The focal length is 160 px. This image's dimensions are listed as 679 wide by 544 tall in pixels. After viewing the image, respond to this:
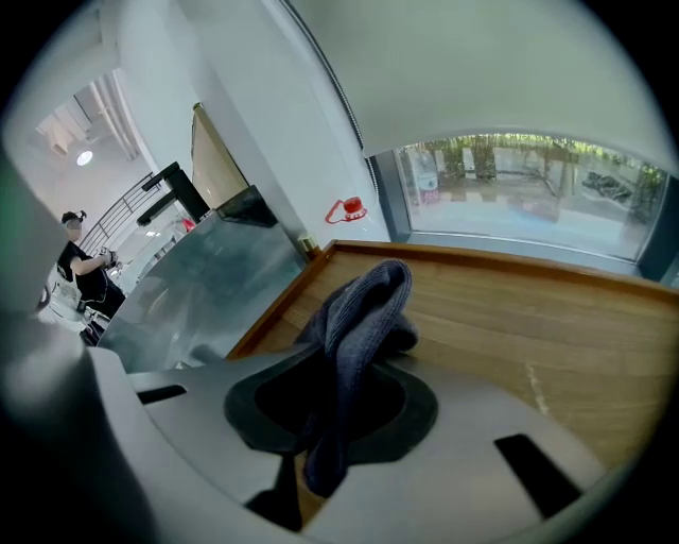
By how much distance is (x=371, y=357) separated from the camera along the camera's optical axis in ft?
0.260

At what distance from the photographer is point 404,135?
233 millimetres

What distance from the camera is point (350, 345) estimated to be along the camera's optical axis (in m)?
0.082

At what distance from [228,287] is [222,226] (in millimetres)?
75

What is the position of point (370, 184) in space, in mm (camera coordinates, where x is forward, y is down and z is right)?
(369, -203, 81)

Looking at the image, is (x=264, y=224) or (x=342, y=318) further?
(x=264, y=224)

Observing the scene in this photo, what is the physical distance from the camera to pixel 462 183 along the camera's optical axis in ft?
1.469

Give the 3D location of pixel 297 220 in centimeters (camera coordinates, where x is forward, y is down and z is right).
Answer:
(25.2, -7.4, -6.7)

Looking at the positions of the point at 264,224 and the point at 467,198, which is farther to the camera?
the point at 467,198

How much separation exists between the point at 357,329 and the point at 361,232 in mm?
222

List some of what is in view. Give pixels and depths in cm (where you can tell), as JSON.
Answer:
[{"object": "brown board", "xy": [551, 318]}, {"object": "person", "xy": [85, 270]}, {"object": "dark grey-blue cloth", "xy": [361, 318], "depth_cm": 9.4}]

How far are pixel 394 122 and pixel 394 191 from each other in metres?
0.202

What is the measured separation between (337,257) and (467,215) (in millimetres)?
585

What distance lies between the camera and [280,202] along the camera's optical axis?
241mm

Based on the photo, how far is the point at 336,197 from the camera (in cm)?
29.6

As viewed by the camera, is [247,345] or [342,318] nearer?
[342,318]

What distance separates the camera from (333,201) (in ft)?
0.956

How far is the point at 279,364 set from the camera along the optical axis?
0.225ft
